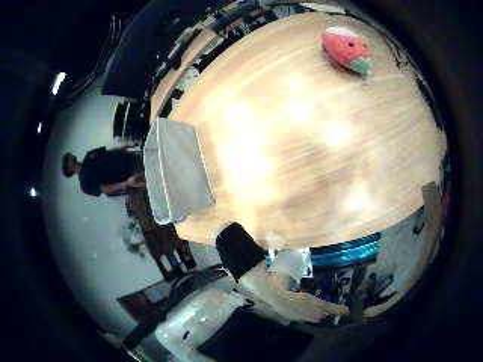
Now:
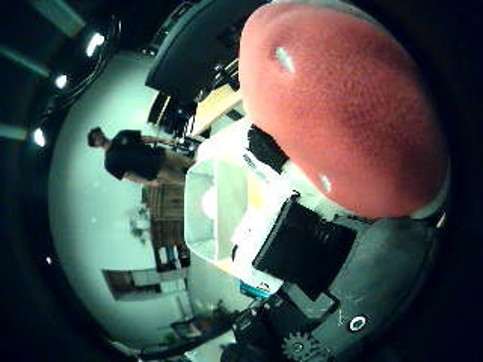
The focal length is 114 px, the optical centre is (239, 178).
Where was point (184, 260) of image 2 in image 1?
[189, 262]
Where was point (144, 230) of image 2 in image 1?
[139, 243]
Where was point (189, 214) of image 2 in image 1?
[153, 193]
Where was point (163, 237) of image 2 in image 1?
[160, 245]
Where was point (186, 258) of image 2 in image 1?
[190, 260]
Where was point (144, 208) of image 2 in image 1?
[133, 222]
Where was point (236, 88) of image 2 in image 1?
[176, 67]
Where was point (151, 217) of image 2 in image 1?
[142, 229]
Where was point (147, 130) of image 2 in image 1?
[114, 144]
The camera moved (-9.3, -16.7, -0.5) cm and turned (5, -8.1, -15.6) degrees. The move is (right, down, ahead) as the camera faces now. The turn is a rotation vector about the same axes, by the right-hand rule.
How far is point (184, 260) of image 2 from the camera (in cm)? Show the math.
Same point in image 1: (189, 262)
Lens distortion: too large to triangulate
Estimated depth ~ 210.5 cm
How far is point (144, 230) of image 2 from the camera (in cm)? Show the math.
Same point in image 1: (139, 243)
Lens distortion: too large to triangulate
Estimated depth ~ 173.4 cm
